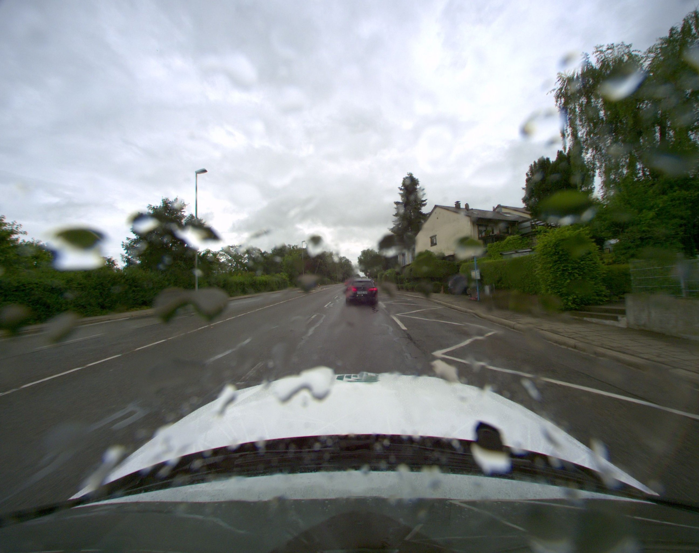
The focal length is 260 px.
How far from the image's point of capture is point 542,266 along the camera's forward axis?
8804 mm

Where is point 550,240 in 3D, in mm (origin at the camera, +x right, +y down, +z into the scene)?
(6515, -1117, 8713)

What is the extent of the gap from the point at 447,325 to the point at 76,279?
17745mm

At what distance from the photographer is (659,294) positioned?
568 cm

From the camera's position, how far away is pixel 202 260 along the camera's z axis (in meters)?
24.6

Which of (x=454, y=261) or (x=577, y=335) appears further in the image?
(x=454, y=261)

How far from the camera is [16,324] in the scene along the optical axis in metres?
10.9

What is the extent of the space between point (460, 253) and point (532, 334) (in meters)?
18.5

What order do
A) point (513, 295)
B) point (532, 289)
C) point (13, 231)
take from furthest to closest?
point (13, 231) → point (513, 295) → point (532, 289)

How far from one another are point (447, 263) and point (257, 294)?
2129 centimetres

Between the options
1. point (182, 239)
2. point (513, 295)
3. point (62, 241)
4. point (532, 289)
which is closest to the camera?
point (532, 289)

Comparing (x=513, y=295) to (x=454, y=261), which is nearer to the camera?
(x=513, y=295)

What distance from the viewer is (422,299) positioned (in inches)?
685

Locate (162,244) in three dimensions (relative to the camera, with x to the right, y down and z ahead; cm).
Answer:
(-1402, -222, 1914)

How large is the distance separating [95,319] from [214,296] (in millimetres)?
12402

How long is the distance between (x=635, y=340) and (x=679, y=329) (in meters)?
0.98

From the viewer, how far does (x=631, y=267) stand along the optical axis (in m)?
6.31

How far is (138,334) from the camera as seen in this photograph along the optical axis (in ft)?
25.7

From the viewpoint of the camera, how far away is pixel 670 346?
4780 mm

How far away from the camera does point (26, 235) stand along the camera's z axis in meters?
12.5

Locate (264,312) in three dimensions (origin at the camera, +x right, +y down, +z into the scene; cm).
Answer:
(-414, 171, 1205)

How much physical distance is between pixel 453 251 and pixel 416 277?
6.08 m

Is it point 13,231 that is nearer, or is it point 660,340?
point 660,340
